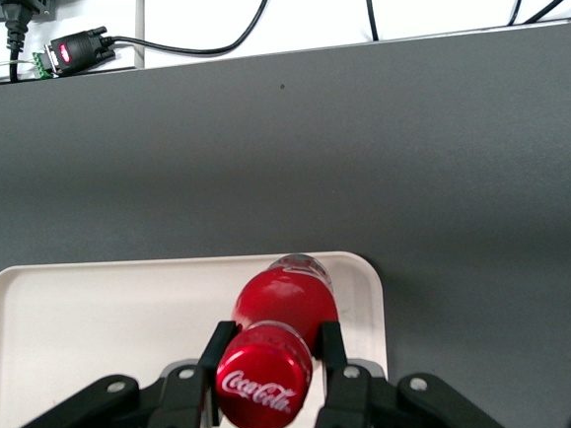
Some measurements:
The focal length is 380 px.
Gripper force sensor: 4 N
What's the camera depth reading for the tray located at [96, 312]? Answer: 14.4 inches
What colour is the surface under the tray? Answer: The surface is dark grey.
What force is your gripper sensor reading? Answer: 4 N
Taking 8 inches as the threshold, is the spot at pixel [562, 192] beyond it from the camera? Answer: Yes
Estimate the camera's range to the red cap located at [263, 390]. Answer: 4.2 inches
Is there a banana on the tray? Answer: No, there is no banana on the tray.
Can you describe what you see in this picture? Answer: A black gripper is around a red Coca-Cola bottle above a pale tray on a grey surface, with cables and a connector along the top edge.
